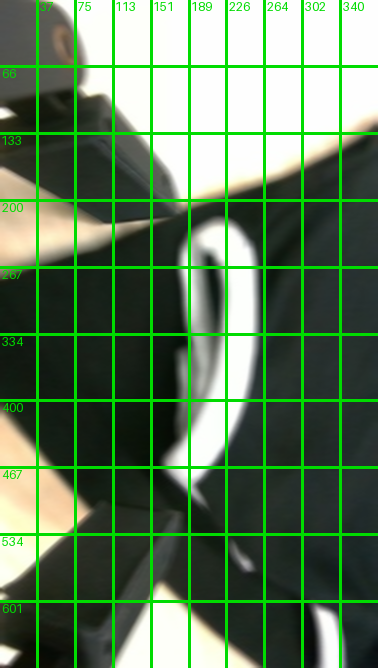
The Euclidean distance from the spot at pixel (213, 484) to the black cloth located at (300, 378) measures sixty-five millimetres.
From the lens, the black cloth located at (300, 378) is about one hundred sixty-nine millimetres away.
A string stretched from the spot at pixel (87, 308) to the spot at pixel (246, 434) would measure ninety-one millimetres.
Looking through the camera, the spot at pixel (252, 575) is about one hundred seventy-four millimetres away.
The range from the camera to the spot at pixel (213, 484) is one hundred forty-seven millimetres.
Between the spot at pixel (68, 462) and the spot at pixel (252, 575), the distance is one hundred nineteen millimetres.
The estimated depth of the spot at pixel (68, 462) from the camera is one hundred twenty-seven millimetres.
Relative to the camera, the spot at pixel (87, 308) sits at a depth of one hundred twenty-three millimetres.
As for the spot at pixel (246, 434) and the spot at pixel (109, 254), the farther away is the spot at pixel (246, 434).
